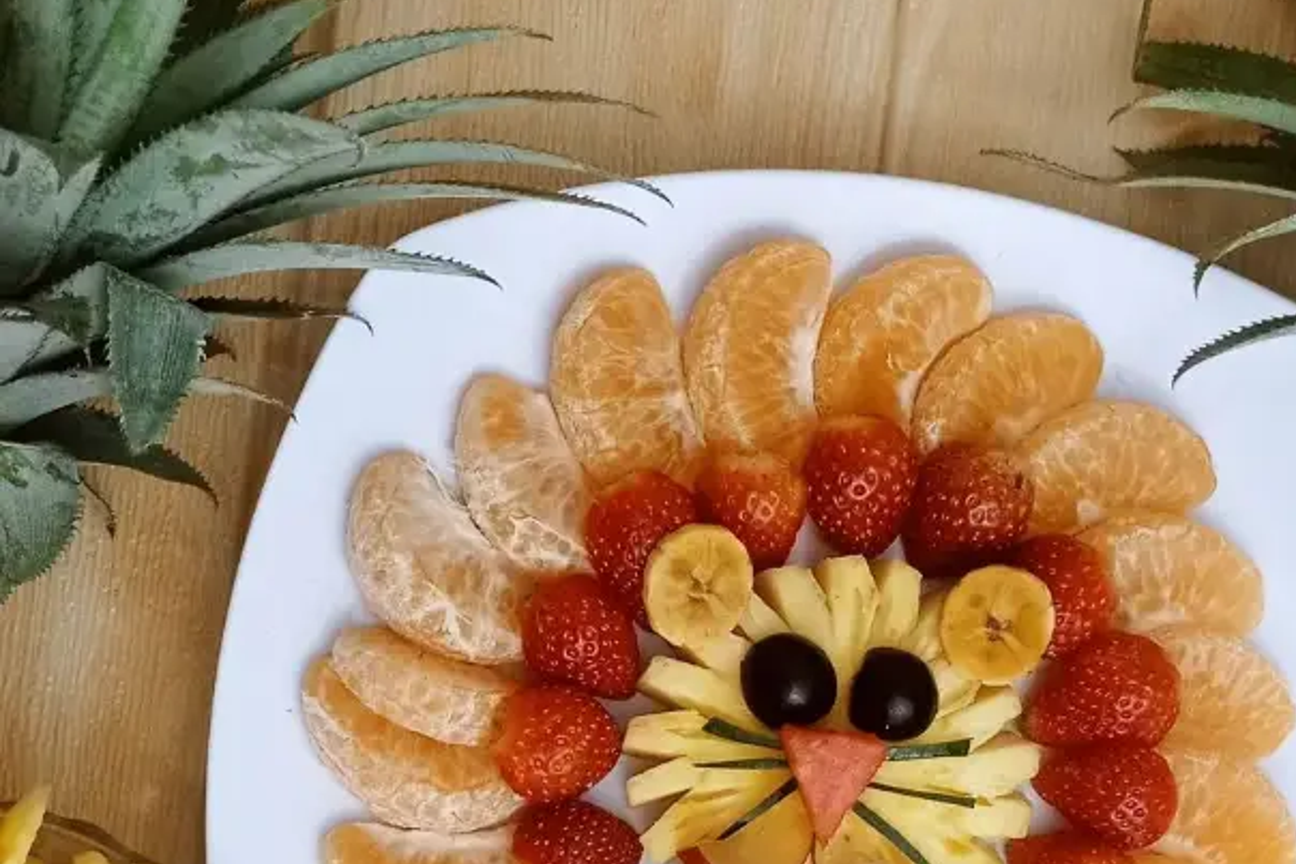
<question>What is the depth value of the fruit platter at pixel (x=812, y=802)?</question>
<answer>20in</answer>
<question>Along the viewing direction, how far away is the round banana slice at pixel (x=996, y=624)?</question>
<answer>20in</answer>
<question>how far apart the round banana slice at pixel (x=996, y=624) and the fruit platter at pixel (x=812, y=802)</question>
<answer>2in</answer>
<question>Camera-to-surface at (x=1020, y=65) range?</question>
<answer>21in</answer>
<question>Report the depth value at the surface at (x=430, y=742).</question>
<answer>20in</answer>
<question>Roughly how far is the surface at (x=1020, y=65) from the surface at (x=277, y=850) in the actual scene?</question>
<answer>9in</answer>
<question>distance from camera to the surface at (x=455, y=522)?</question>
<answer>20in</answer>
<question>What's the spatial distance between the surface at (x=455, y=522) and the surface at (x=430, y=742)?</question>
<answer>2in</answer>
